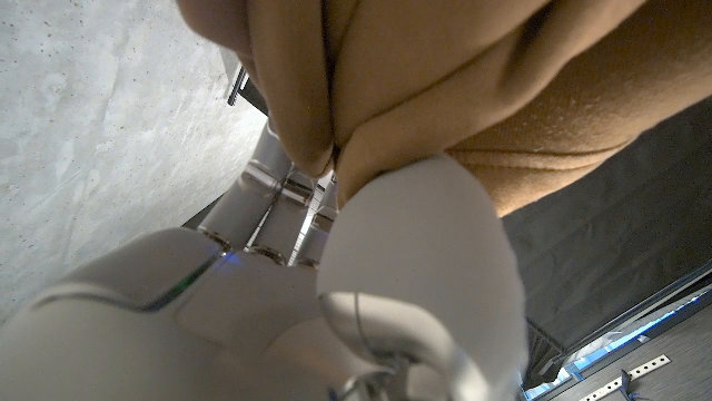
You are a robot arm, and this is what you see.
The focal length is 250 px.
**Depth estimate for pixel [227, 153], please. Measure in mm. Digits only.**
1208

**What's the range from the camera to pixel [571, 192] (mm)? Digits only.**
807

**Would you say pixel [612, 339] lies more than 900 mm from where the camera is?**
yes

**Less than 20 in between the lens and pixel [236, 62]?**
no

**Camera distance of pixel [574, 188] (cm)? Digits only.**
80.1

